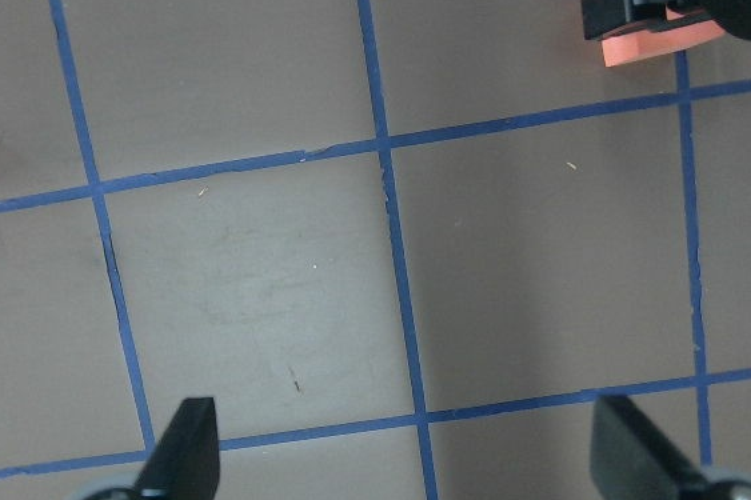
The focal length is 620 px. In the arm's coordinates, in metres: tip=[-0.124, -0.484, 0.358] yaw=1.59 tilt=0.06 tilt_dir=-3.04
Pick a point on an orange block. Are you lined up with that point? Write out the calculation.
Orange block: pixel (636, 46)
Where the gripper would land: (385, 241)
Offset right in the image ≈ 0.176 m
Offset up in the image ≈ 0.143 m
Image right, in the arm's axes = (cos(yaw), sin(yaw)) = (cos(1.59), sin(1.59)) = (-0.019, 1.000)
Image up, in the arm's axes = (-sin(yaw), cos(yaw)) = (-1.000, -0.019)
Move = offset right × image right + offset up × image up = 0.176 × (-0.019, 1.000) + 0.143 × (-1.000, -0.019) = (-0.146, 0.173) m
Target = tip + move = (-0.124, -0.484) + (-0.146, 0.173) = (-0.270, -0.311) m
Length of the move = √((-0.146)² + 0.173²) = 0.226 m
Lined up (within 0.02 m)? 0.226 ≥ 0.02, so no
